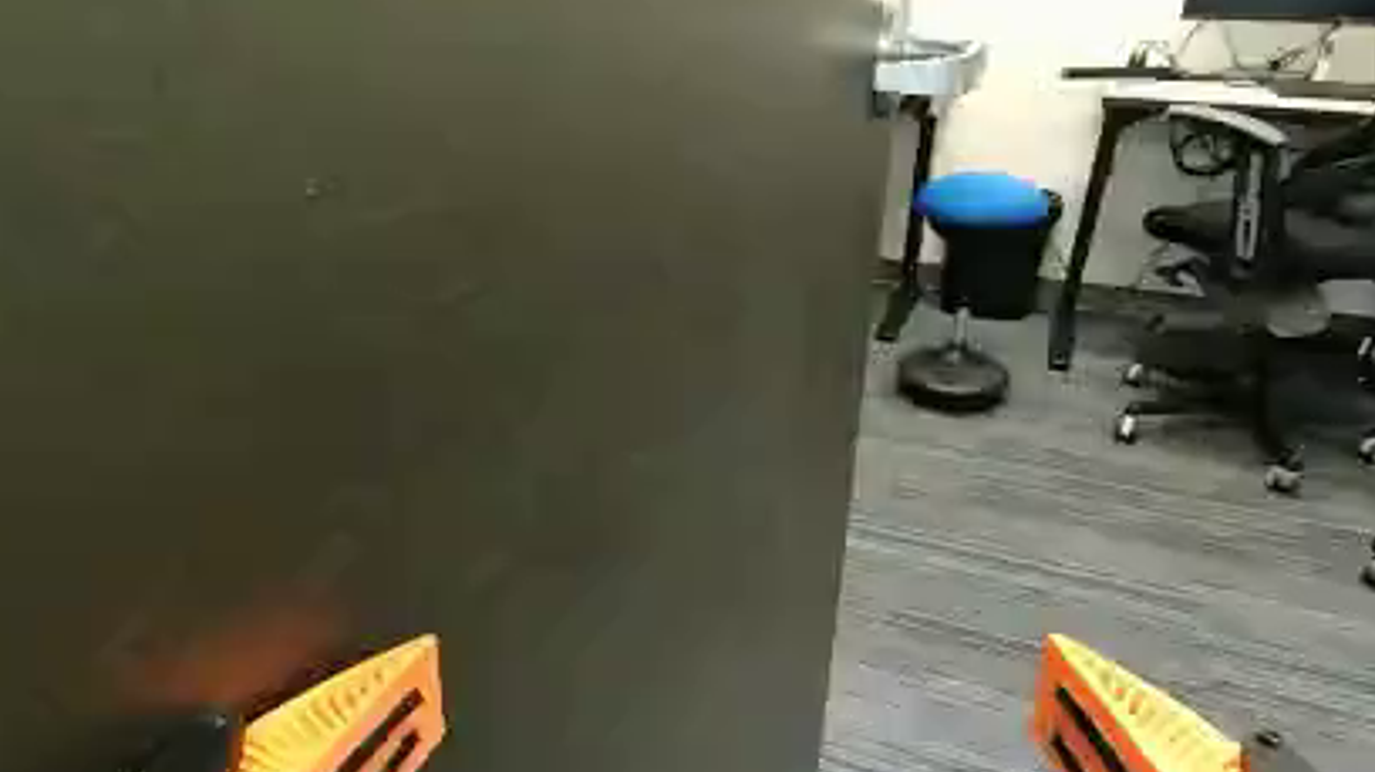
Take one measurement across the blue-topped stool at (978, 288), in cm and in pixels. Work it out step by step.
Real size ≈ 61.4 cm
Opposite edges: (964, 409), (992, 171)
Size in the image = √((992 − 964)² + (409 − 171)²) = 240 px
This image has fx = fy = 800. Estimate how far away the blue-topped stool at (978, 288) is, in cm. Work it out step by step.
Distance = focal length × real size / size in the image = 800 × 61.4 / 240 = 204.7 cm
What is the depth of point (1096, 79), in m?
2.458
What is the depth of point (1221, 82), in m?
2.320
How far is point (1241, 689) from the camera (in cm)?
138.6
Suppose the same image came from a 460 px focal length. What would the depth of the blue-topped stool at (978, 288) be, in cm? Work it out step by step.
Distance = focal length × real size / size in the image = 460 × 61.4 / 240 = 117.7 cm
